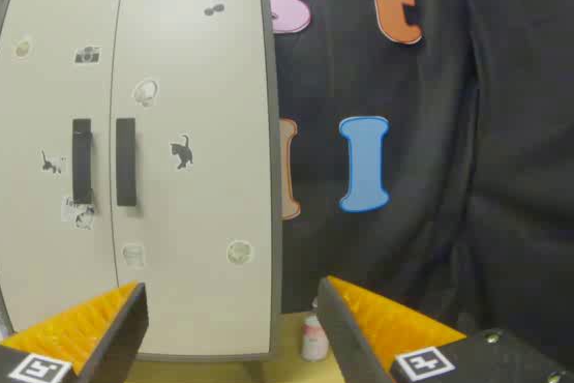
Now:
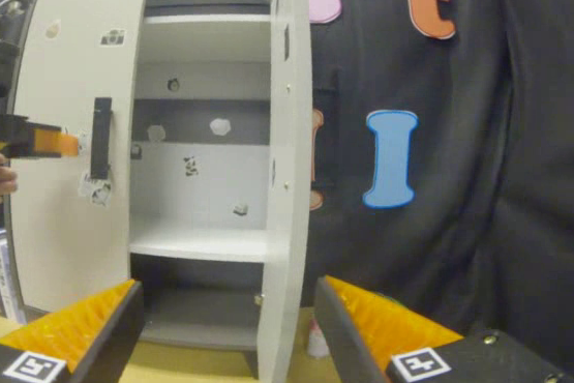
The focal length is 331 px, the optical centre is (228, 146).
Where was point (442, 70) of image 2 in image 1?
[410, 75]
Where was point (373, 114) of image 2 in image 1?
[346, 121]
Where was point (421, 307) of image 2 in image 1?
[412, 304]
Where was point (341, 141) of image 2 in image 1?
[315, 148]
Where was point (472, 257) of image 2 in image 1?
[449, 252]
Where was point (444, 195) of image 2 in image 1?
[418, 195]
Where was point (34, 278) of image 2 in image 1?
[20, 302]
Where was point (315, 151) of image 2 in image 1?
[291, 160]
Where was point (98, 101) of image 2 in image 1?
[77, 123]
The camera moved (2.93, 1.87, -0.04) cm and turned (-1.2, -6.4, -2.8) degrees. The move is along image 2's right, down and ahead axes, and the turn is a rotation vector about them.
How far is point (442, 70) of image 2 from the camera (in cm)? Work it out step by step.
In image 1: (410, 75)
Lens distortion: too large to triangulate
Estimated depth ≈ 79.5 cm
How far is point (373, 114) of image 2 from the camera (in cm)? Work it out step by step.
In image 1: (346, 121)
Lens distortion: too large to triangulate
Estimated depth ≈ 82.5 cm
